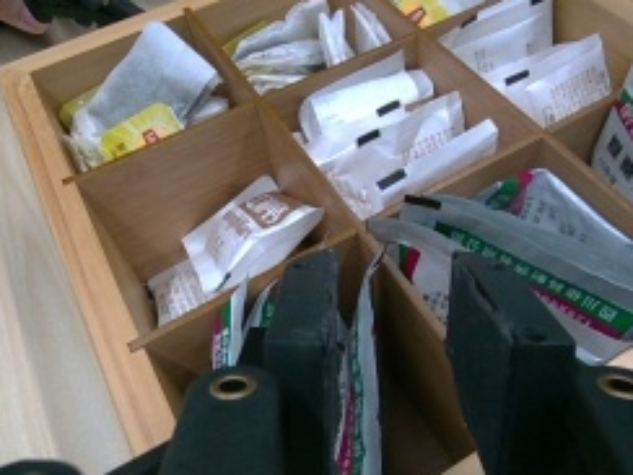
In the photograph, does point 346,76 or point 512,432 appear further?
point 346,76

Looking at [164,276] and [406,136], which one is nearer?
[406,136]

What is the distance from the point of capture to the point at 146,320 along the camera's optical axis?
0.184 meters

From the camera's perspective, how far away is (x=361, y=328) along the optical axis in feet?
0.451

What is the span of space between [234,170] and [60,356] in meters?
0.107

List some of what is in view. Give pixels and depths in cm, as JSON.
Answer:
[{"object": "wooden tea box", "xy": [128, 372], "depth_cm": 14.5}]

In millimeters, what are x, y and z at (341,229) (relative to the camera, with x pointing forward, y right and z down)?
(175, 8, -2)

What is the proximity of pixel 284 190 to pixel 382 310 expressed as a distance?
7.3 cm

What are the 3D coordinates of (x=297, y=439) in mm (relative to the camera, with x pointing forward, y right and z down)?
(74, -2, 27)

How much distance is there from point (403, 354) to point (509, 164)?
0.227ft

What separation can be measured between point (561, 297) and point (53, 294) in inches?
8.32

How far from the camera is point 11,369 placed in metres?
0.234

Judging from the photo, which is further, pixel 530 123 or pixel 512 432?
pixel 530 123

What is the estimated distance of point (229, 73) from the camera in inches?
8.70

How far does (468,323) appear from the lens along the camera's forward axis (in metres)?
0.086

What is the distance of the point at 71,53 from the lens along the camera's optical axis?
23.3 cm

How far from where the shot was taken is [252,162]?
0.222 m

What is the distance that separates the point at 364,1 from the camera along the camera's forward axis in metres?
0.242
